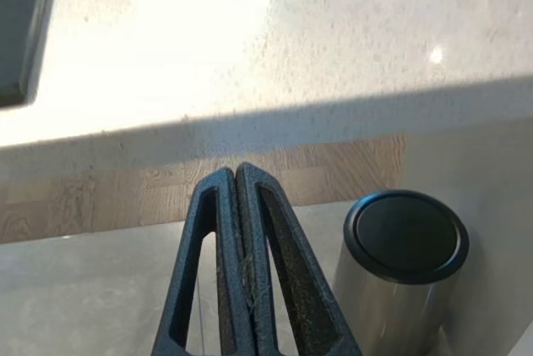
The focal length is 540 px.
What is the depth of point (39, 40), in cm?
44.0
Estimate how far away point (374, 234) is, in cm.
90.9
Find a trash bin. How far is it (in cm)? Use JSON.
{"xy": [405, 234], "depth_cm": 90.2}
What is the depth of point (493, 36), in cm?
37.5
